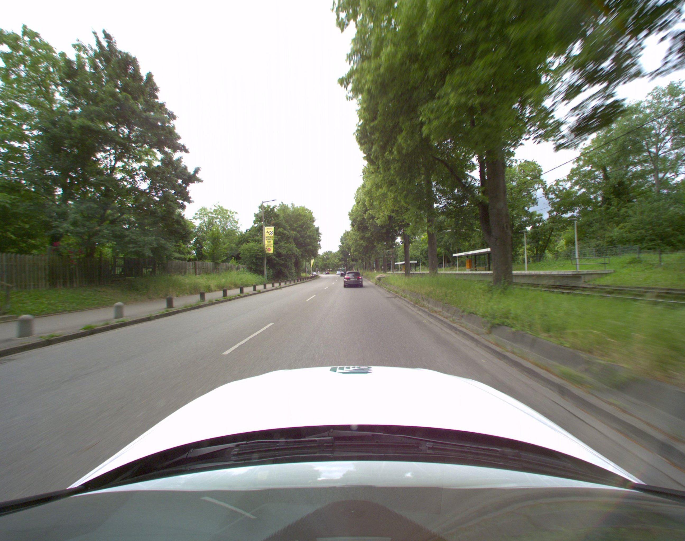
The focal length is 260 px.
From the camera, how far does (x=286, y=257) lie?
39734mm

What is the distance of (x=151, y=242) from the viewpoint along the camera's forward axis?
1354 centimetres

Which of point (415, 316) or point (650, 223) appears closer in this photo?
point (415, 316)

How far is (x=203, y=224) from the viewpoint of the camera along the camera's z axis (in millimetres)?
40120

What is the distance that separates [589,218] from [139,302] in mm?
42867

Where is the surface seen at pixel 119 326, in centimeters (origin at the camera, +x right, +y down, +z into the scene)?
(-731, 183, 820)

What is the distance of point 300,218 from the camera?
5393 cm

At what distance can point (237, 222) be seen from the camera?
1615 inches

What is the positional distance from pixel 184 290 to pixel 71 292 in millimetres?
6323

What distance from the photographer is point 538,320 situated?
4801 mm

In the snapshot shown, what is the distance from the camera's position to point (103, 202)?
12.8 metres

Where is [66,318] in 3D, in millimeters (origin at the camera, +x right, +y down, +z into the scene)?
(-10090, 1763, 9212)

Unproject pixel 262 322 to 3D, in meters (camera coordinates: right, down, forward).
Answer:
(-2.58, 1.61, 7.75)

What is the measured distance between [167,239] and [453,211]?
709 inches

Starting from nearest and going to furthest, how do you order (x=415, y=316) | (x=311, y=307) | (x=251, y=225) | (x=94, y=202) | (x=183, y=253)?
(x=415, y=316) → (x=311, y=307) → (x=94, y=202) → (x=183, y=253) → (x=251, y=225)

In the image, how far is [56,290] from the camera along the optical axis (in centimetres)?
1146

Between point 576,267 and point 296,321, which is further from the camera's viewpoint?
point 576,267

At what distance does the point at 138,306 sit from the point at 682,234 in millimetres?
41475

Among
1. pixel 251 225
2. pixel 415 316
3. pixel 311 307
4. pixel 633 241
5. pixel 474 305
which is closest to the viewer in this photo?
pixel 474 305

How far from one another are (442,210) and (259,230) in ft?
108

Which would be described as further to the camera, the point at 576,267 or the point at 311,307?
the point at 576,267

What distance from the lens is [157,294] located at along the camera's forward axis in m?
15.4

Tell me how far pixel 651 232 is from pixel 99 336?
1457 inches
